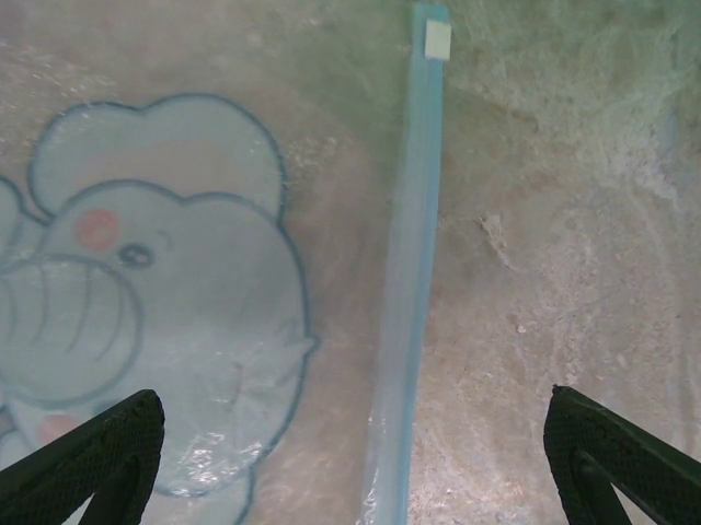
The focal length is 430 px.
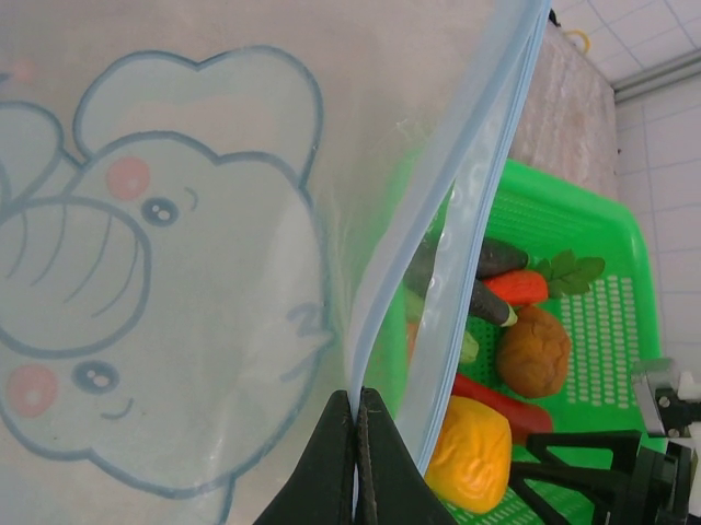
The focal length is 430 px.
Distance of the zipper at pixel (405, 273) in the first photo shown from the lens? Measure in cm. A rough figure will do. 17
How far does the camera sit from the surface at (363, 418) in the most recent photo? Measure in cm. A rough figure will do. 8
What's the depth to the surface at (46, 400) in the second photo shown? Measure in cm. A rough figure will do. 19
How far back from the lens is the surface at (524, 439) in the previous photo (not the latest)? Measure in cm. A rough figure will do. 17
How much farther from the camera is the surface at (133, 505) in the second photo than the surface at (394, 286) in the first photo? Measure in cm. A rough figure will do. 5
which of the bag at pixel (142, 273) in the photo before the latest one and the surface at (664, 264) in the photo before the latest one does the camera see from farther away surface at (664, 264) in the photo before the latest one
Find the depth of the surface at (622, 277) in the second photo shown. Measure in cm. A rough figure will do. 44
